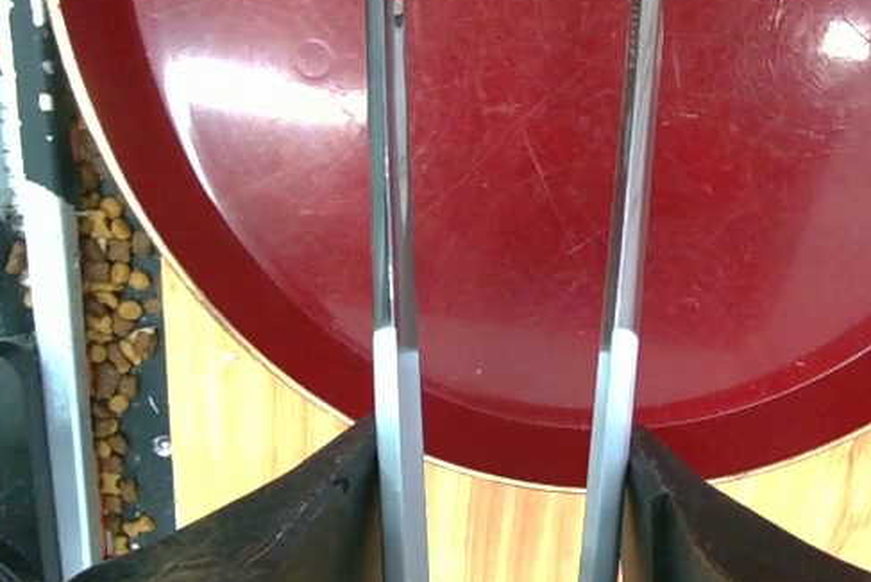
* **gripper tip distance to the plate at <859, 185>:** 16 centimetres.
